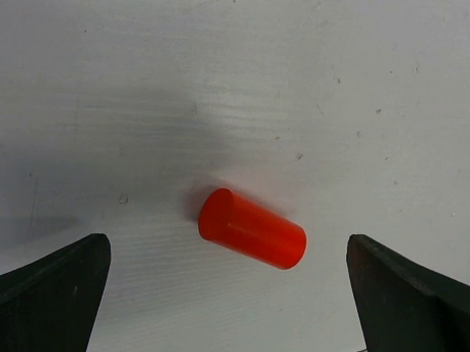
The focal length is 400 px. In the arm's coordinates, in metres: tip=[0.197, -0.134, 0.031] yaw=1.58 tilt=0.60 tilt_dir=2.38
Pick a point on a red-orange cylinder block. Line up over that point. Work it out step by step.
Red-orange cylinder block: pixel (233, 222)
Where the gripper would land: (195, 224)
Offset right in the image: about 0.013 m
Offset up in the image: about 0.004 m
Image right, in the arm's axes = (cos(yaw), sin(yaw)) = (cos(1.58), sin(1.58)) = (-0.009, 1.000)
Image up, in the arm's axes = (-sin(yaw), cos(yaw)) = (-1.000, -0.009)
Move = offset right * image right + offset up * image up = 0.013 * (-0.009, 1.000) + 0.004 * (-1.000, -0.009) = (-0.004, 0.013) m
Target = tip + move = (0.197, -0.134) + (-0.004, 0.013) = (0.193, -0.121) m
Length of the move = sqrt((-0.004)^2 + 0.013^2) = 0.014 m
Lined up before moving (within 0.02 m)? 0.014 < 0.02, so yes
